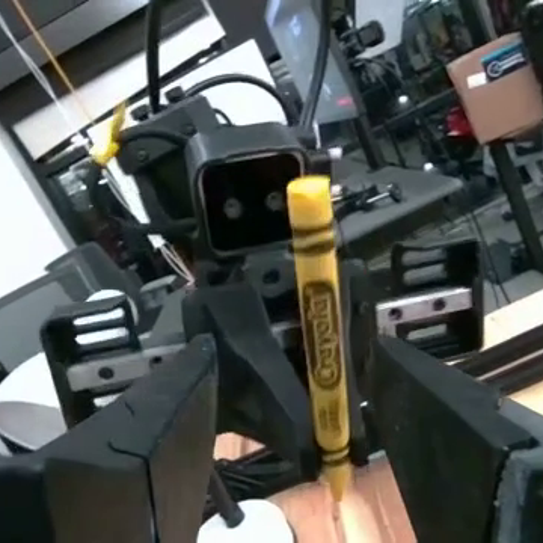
The horizontal and vertical correction to target the yellow crayon at (308, 193) is 0.0 cm to the right and 3.5 cm up.
